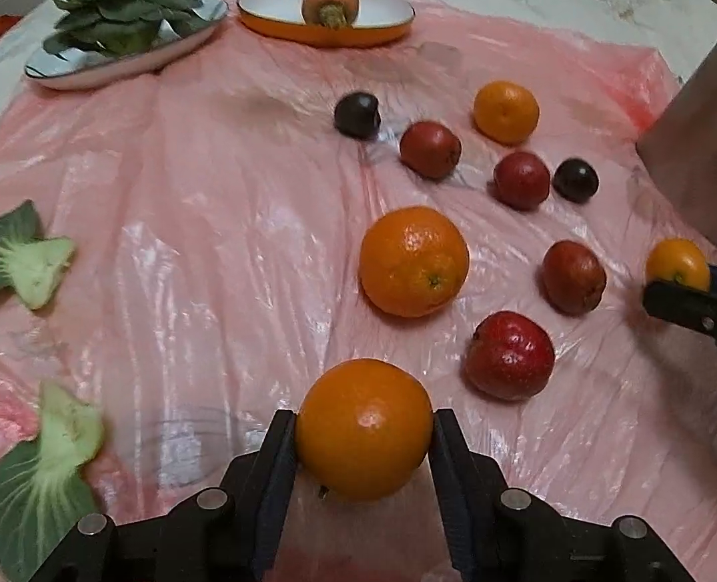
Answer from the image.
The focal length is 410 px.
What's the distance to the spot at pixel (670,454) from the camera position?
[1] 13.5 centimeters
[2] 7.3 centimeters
[1]
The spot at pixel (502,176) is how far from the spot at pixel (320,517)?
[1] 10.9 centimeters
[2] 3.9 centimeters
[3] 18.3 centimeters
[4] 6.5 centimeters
[3]
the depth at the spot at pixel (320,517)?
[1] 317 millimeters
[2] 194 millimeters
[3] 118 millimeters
[3]
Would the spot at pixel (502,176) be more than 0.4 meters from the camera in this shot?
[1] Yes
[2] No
[2]
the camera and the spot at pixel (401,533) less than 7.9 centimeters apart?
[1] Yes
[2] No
[2]
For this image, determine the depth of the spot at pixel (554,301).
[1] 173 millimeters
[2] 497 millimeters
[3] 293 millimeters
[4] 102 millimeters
[1]
